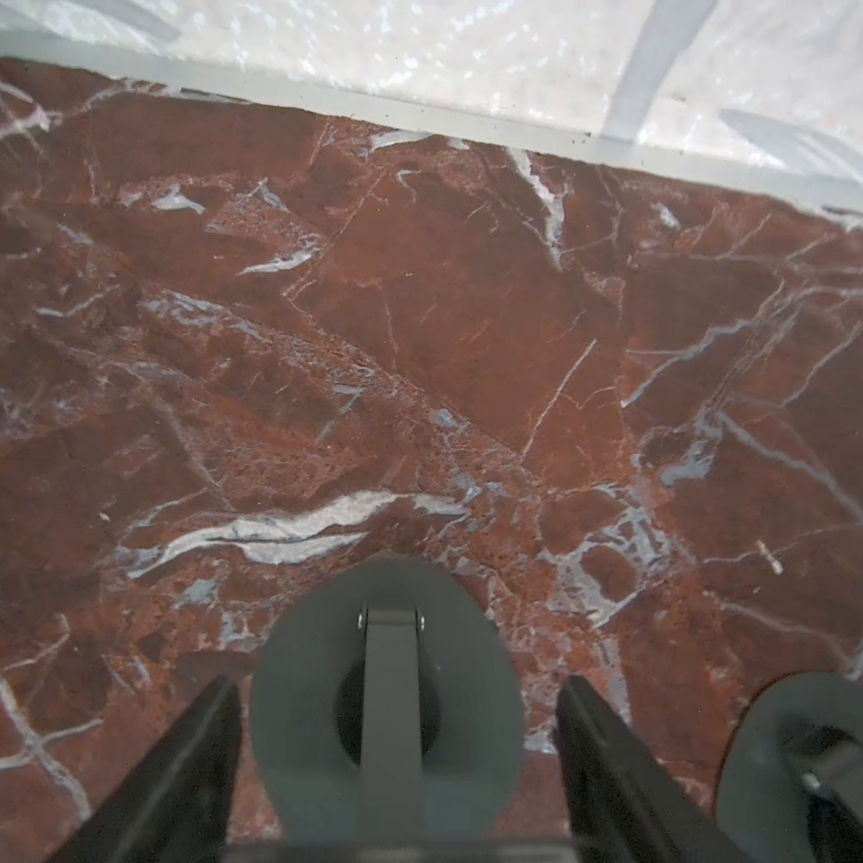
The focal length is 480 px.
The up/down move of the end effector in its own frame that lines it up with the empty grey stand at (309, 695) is 5cm down.
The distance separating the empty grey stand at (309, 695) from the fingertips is 7cm.
